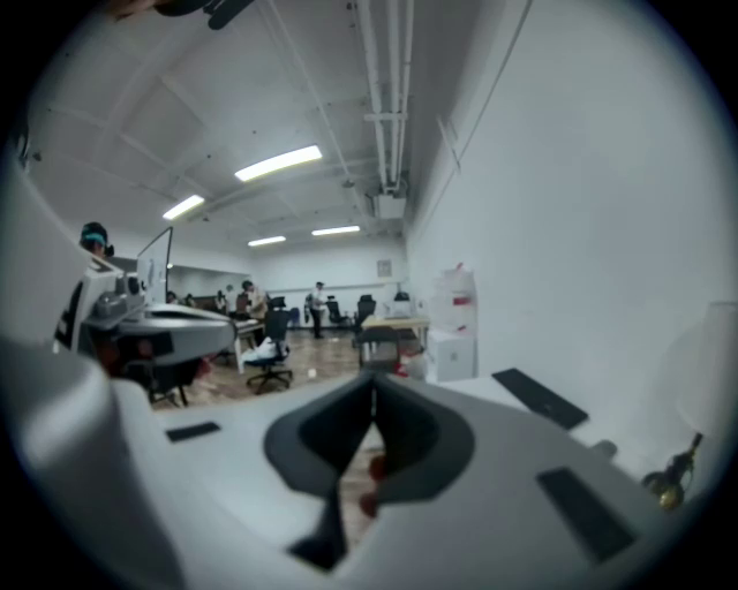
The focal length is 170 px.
**i need the depth for the point at [299, 332]
Reply in plain English.**
5.22 metres from the camera.

**The point at [441, 167] and the point at [299, 332]: distance? Reply in plain English.**
About 5.55 metres.

**Is the camera closer to the point at [266, 250] than to the point at [358, 307]? (yes/no)**
no

**How far back from the lens is the point at [346, 198]? Reply in plain English.**
Approximately 3.68 metres.

